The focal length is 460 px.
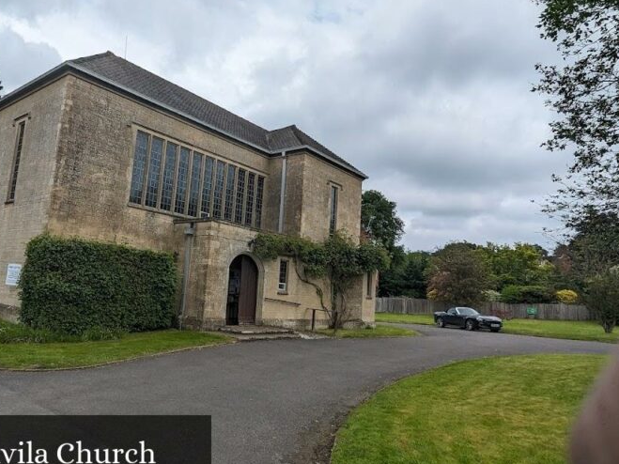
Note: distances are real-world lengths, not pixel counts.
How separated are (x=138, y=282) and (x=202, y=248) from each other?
3.01 metres

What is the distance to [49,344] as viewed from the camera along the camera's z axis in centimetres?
1212

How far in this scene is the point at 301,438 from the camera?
6.72 m

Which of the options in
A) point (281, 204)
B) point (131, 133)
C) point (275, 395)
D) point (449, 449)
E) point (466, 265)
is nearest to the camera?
point (449, 449)

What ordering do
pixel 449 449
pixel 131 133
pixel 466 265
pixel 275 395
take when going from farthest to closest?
pixel 466 265, pixel 131 133, pixel 275 395, pixel 449 449

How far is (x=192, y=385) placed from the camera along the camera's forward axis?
898 cm

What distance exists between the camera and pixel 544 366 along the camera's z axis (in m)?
13.3

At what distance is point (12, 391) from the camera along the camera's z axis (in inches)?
299

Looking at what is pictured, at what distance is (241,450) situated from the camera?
235 inches

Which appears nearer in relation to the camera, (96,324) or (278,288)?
(96,324)

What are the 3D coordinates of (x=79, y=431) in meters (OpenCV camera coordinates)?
(-3.13, 2.71, 5.96)

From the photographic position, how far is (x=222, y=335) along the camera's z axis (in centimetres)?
1579

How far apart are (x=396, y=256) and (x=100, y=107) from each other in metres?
41.8

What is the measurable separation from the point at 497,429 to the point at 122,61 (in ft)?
65.0

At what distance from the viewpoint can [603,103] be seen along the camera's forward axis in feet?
30.7

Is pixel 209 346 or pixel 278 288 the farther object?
pixel 278 288

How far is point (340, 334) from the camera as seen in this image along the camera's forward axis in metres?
20.6

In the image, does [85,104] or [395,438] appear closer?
[395,438]

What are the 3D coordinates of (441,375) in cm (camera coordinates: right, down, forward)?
(309, 345, 1188)

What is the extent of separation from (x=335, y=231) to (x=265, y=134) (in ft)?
25.1

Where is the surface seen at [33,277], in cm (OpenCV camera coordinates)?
(-831, 138, 1292)

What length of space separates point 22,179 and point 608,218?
1788cm

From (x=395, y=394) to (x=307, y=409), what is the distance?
84.3 inches
